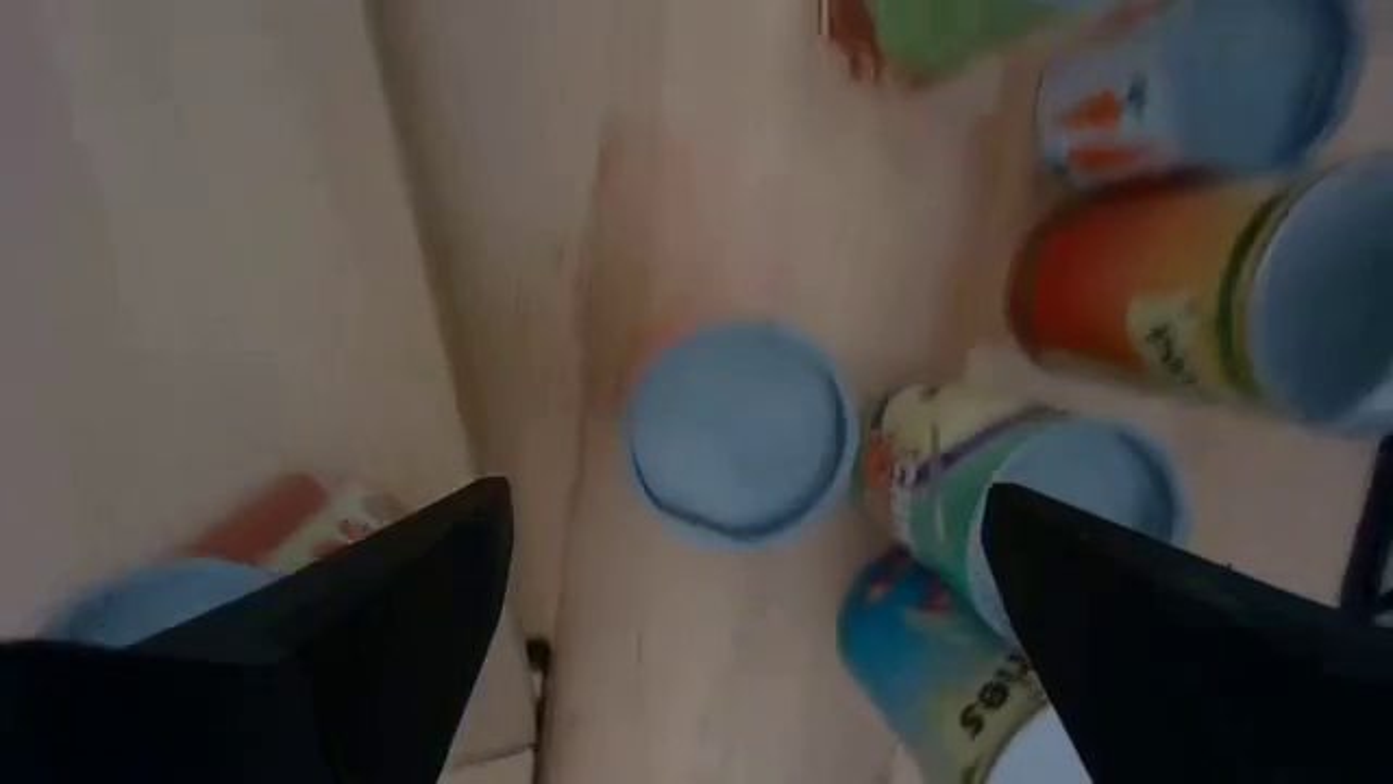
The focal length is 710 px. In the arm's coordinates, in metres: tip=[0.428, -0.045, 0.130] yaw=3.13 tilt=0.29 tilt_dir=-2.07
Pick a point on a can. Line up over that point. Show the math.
Can: at (954, 689)
Spot straight below the gripper: (694, 439)
Gap right in the picture ≈ 0.072 m
Gap up in the picture ≈ -0.071 m
Picture right, in the arm's axes = (cos(yaw), sin(yaw)) = (cos(3.13), sin(3.13)) = (-1.000, 0.012)
Picture up, in the arm's axes = (-sin(yaw), cos(yaw)) = (-0.012, -1.000)
Move = gap right × picture right + gap up × picture up = 0.072 × (-1.000, 0.012) + (-0.071) × (-0.012, -1.000) = (-0.071, 0.072) m
Target = tip + move = (0.428, -0.045) + (-0.071, 0.072) = (0.357, 0.027) m
Distance to move = √((-0.071)² + 0.072²) = 0.101 m
Already lined up (within 0.02 m)? 0.101 ≥ 0.02, so no
